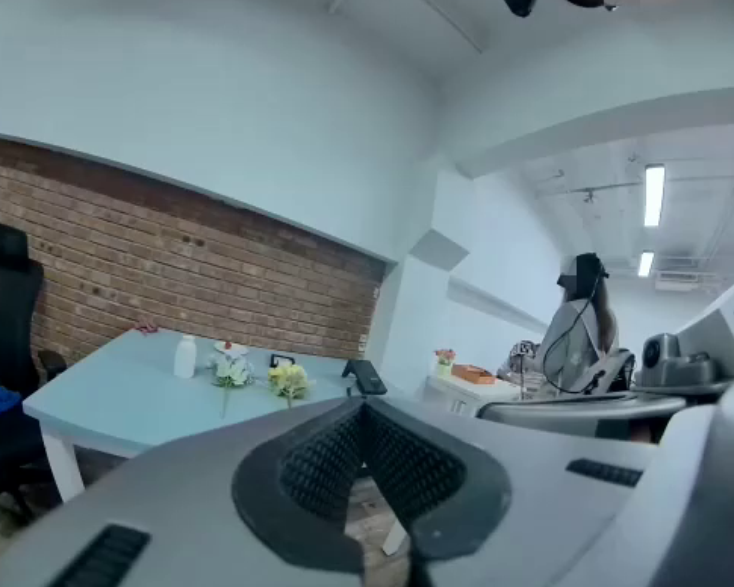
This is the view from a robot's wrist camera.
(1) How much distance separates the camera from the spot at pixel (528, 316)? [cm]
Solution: 255.3
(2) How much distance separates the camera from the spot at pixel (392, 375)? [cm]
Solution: 133.6
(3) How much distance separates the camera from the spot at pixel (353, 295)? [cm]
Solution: 139.6
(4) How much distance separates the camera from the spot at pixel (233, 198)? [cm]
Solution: 88.7
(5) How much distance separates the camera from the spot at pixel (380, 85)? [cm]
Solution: 125.0
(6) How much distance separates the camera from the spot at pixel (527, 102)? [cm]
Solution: 93.4
